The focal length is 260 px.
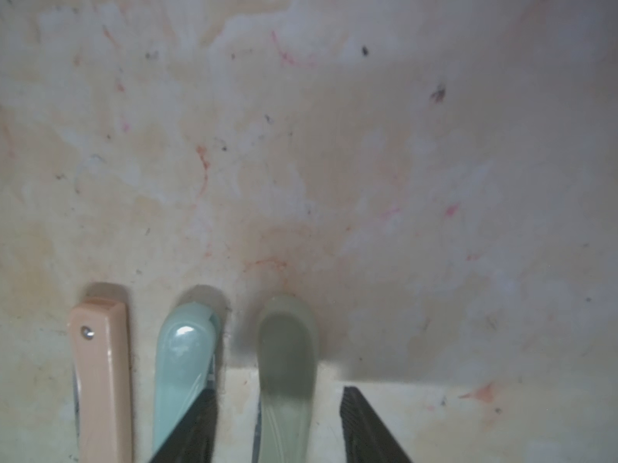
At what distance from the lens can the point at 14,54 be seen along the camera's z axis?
7.8 centimetres

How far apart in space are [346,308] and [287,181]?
0.160 feet

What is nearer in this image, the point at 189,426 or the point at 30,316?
the point at 189,426

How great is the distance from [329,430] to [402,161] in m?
0.104

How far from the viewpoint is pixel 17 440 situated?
0.109 metres

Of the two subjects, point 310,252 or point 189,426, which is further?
point 310,252

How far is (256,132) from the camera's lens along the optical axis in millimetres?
86

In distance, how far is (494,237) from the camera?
3.72 inches

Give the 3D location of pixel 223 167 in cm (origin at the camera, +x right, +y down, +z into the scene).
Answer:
(-3.0, -2.0, 8.7)

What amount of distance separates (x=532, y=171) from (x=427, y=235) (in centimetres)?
3.5

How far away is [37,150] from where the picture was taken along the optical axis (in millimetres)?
84

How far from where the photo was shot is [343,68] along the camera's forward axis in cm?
8.3

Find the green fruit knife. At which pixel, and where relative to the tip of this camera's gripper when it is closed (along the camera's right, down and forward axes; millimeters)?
(286,361), offset (1, -11, 0)

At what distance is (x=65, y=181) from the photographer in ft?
0.283

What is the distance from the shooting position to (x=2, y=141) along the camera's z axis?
8.3cm

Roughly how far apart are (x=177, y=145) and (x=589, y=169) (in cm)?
13.1

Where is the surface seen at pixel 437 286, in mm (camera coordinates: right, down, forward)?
(45, 18, 97)
